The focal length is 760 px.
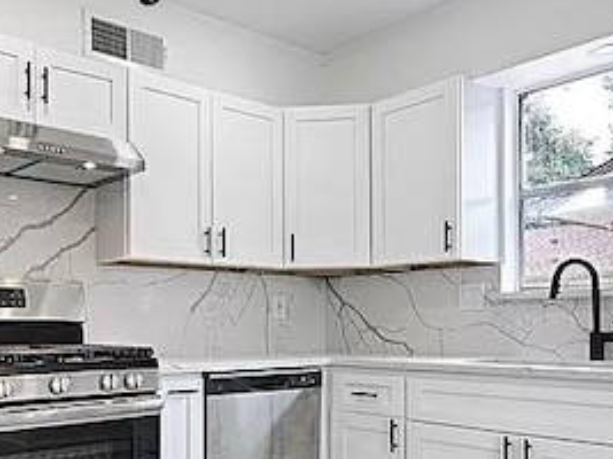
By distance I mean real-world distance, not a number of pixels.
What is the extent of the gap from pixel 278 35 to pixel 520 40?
1250 millimetres

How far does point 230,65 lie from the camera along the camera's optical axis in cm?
396

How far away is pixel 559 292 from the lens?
10.7ft

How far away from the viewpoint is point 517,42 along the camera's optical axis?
11.5ft

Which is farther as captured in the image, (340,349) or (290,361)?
(340,349)

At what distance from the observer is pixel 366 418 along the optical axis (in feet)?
10.5

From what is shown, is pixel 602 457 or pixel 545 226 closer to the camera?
pixel 602 457

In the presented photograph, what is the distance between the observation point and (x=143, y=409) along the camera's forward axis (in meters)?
2.62

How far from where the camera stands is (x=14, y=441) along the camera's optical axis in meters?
2.25

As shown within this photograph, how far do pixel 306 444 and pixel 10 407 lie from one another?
4.65 ft

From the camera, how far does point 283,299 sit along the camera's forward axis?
405 cm

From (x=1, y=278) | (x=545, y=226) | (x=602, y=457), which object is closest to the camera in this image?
(x=602, y=457)

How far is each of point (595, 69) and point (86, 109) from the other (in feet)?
7.08

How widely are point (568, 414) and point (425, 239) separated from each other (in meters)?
1.14

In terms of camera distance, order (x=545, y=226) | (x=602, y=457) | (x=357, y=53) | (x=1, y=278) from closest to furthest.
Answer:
(x=602, y=457) → (x=1, y=278) → (x=545, y=226) → (x=357, y=53)

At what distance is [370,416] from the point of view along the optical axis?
10.4 feet

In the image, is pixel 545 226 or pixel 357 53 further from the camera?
pixel 357 53

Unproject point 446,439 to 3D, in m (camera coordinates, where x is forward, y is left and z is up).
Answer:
(2.89, -0.54, -0.81)

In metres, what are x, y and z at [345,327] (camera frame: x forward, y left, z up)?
(4.18, -0.21, -0.55)

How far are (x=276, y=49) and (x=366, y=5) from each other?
595mm

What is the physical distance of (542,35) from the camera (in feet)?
11.3

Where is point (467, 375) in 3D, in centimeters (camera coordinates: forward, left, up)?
(285, -60, -55)

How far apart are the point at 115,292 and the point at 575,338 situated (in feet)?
6.49
